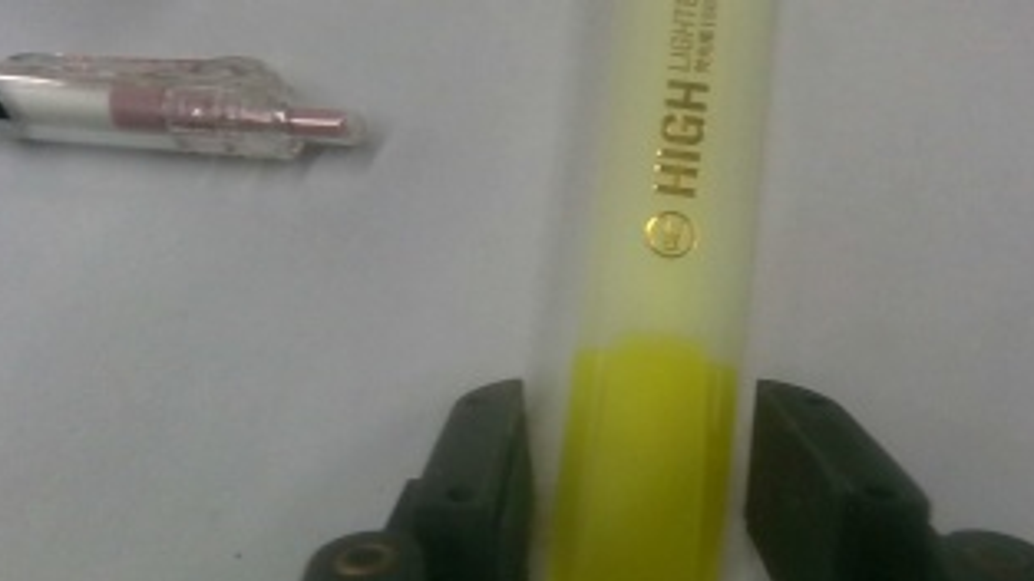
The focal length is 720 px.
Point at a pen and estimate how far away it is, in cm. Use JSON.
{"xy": [203, 107], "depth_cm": 11.3}
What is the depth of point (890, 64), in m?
0.127
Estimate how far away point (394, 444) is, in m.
0.113
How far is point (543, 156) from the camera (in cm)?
12.2
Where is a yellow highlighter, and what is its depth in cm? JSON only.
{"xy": [645, 440], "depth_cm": 9.9}
